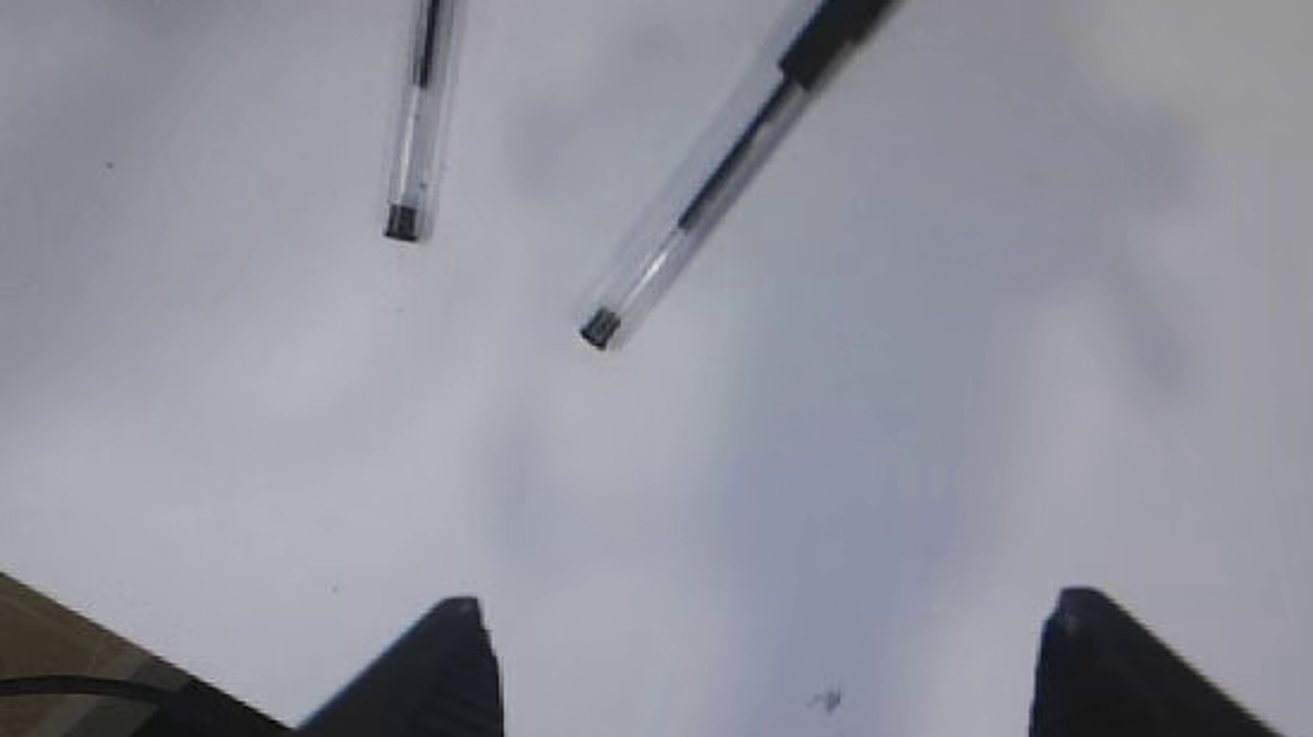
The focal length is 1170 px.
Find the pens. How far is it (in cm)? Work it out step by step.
Position in the image: (779, 94)
Edge pixels: (746, 74), (801, 116)
Size in the image = √((801 - 746)² + (116 - 74)²) = 69 px
Actual size ≈ 1.8 cm
Distance from the camera = focal length · actual size / size in the image = 1170 · 1.8 / 69 = 30.5 cm
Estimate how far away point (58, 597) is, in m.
0.323
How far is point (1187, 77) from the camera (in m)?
0.283
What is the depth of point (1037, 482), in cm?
29.0
